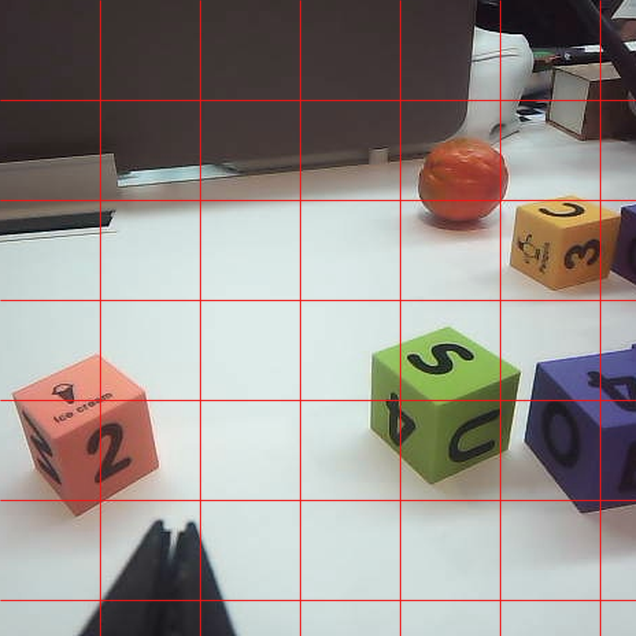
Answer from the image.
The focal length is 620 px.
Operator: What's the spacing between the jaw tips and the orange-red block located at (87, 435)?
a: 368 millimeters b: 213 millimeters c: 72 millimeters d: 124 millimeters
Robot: b
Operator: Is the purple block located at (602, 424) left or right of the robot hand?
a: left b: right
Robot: b
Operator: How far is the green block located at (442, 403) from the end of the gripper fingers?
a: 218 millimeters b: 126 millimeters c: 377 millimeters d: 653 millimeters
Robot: a
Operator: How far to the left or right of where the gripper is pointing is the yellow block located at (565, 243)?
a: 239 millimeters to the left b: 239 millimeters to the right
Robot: b
